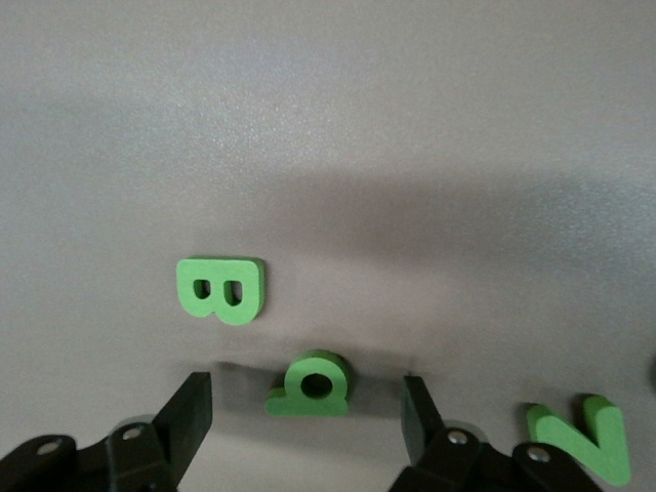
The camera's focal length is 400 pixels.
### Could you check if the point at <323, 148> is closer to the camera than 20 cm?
yes

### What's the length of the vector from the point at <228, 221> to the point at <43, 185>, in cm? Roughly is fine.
7 cm

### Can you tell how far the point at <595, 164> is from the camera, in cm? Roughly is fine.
13 cm

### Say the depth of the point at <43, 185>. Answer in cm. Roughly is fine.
15 cm

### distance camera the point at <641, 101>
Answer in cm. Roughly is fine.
13 cm

